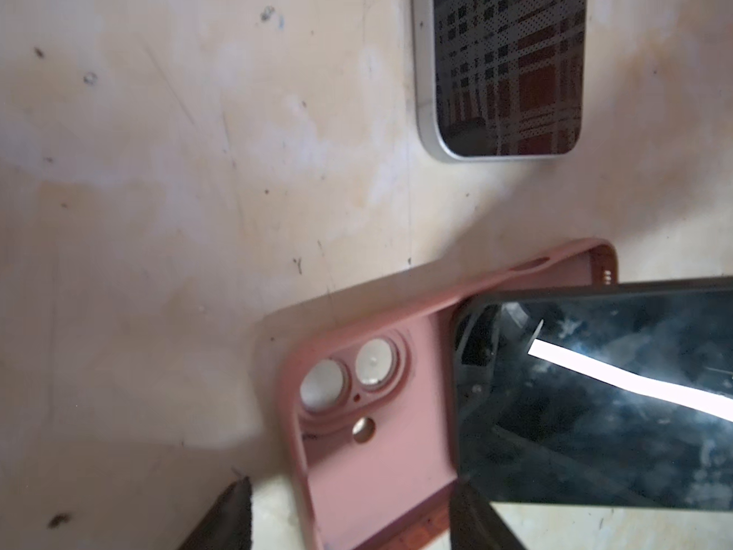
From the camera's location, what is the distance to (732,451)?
11.5 centimetres

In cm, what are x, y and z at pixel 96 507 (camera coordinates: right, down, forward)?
(-6.0, 4.8, 7.9)

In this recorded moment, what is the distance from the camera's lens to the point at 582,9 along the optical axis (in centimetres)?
13.7

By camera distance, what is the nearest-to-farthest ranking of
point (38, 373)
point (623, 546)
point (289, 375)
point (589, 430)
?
point (38, 373) → point (289, 375) → point (589, 430) → point (623, 546)

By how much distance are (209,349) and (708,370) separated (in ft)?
0.45

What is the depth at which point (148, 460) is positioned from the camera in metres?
0.08

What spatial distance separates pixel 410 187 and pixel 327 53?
0.04 metres

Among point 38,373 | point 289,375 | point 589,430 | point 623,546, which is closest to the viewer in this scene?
point 38,373

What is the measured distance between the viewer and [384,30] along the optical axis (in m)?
0.11

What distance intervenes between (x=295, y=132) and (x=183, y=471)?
0.272 ft

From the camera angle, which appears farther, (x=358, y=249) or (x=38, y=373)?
(x=358, y=249)

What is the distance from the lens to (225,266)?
89 mm

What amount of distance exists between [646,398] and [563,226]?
0.07 meters

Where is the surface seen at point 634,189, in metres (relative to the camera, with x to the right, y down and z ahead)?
(0.124, -0.037, 0.182)

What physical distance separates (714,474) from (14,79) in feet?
0.65

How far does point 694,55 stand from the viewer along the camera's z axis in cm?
19.9

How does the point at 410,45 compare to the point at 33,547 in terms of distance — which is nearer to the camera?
the point at 33,547

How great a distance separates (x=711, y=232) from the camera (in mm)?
231

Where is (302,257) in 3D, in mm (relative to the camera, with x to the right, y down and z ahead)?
(-17, -4, 99)

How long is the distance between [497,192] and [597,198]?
0.06 meters

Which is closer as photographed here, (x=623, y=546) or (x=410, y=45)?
(x=410, y=45)

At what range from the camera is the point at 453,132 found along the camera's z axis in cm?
11.3

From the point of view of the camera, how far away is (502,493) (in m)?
0.13
